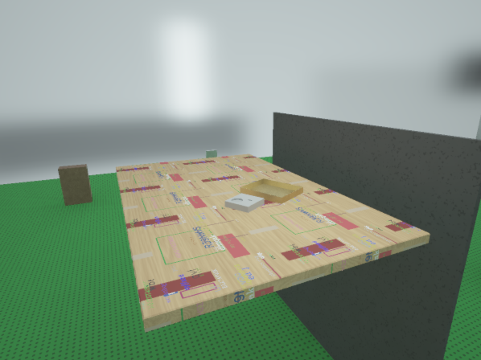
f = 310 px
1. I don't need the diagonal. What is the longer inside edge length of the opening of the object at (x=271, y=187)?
Around 7 inches.
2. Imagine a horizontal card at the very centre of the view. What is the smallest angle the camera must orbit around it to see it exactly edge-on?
Around 17 degrees.
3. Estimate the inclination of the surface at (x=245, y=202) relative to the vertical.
Around 87 degrees.
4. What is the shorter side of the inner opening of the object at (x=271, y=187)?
Around 5 inches.
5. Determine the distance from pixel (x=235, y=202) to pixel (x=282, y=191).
Around 9 inches.
